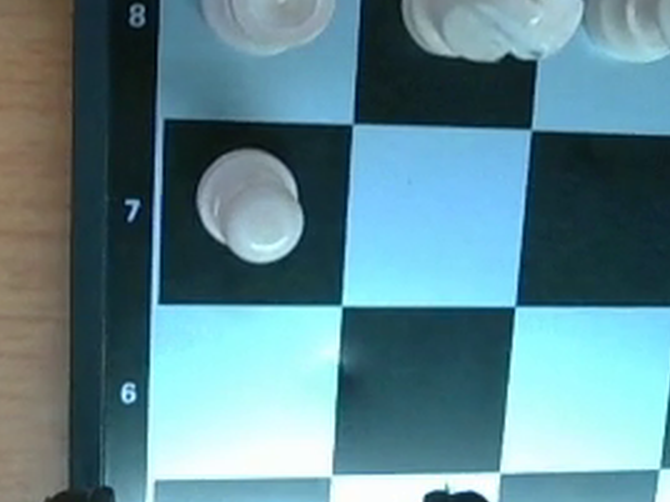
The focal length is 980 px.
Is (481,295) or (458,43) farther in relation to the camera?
(481,295)

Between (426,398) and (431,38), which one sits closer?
(431,38)

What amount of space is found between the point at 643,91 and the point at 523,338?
0.048m

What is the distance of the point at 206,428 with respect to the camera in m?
0.171

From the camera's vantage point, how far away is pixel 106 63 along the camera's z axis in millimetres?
153

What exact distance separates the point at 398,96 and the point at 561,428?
0.069 metres

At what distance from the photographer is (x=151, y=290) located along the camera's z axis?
163 millimetres

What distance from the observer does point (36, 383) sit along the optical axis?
179mm

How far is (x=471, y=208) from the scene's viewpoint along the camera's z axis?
0.171 meters

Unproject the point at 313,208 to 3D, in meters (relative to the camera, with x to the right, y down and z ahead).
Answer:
(-0.004, -0.007, 0.166)

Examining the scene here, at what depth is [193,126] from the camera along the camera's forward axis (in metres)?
0.158

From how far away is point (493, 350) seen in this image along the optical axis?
0.585 feet

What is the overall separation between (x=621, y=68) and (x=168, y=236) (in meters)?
0.083

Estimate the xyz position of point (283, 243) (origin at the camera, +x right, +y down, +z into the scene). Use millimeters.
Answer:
(-7, -1, 138)

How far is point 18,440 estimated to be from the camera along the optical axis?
181 mm

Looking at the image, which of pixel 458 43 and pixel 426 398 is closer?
pixel 458 43

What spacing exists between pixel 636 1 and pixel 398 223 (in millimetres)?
52

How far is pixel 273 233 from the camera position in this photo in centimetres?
13.7

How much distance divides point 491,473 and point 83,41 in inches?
4.15

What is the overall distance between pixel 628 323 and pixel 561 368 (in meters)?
0.015

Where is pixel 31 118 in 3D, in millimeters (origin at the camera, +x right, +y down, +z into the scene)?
(-54, -23, 168)
